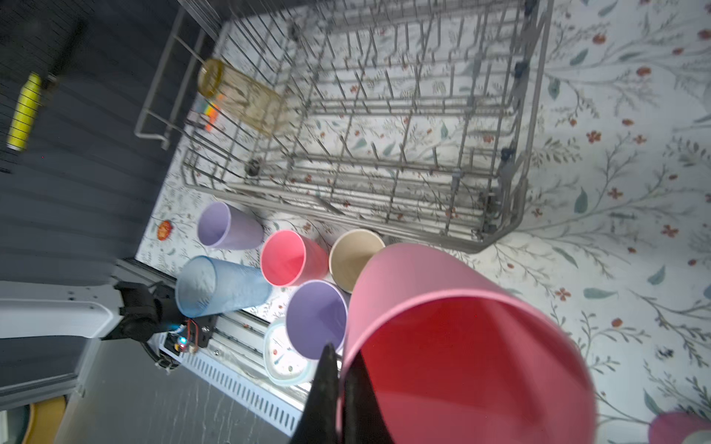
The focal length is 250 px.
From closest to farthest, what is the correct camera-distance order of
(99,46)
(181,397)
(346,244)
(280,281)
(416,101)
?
(346,244) < (280,281) < (416,101) < (181,397) < (99,46)

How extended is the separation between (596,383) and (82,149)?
1012 mm

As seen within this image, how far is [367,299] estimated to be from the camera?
9.4 centimetres

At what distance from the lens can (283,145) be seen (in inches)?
21.37

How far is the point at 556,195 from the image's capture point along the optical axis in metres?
0.34

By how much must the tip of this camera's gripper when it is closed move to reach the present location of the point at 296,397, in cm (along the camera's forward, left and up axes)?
(31.7, 7.5, -23.1)

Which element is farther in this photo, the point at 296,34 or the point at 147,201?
the point at 147,201

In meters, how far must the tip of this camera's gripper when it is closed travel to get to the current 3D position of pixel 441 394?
0.07

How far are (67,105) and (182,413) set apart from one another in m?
0.67

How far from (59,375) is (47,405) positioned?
2.26 inches

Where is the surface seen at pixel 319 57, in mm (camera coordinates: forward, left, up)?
(567, 51, 338)

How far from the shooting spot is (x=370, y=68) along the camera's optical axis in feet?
1.70

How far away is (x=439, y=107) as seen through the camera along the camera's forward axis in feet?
1.43

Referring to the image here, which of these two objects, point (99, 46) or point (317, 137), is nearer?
point (317, 137)

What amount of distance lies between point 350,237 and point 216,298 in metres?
0.21

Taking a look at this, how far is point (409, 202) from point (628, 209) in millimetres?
270

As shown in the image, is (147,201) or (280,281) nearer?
(280,281)

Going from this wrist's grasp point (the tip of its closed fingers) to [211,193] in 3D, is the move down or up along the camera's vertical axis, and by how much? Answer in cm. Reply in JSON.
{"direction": "up", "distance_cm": 8.4}

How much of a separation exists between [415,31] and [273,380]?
654 mm

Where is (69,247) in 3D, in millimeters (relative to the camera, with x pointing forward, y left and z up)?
(596, 653, -71)

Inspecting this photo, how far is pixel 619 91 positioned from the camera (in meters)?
0.34

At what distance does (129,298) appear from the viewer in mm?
431

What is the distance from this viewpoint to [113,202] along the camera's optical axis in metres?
0.66

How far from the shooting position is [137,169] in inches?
27.39

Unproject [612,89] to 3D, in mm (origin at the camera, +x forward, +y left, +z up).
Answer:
(349, -380, 167)

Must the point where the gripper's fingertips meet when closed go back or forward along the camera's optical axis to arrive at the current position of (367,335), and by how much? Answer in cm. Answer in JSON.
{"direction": "back", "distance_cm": 2.0}

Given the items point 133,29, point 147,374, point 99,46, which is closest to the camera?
point 147,374
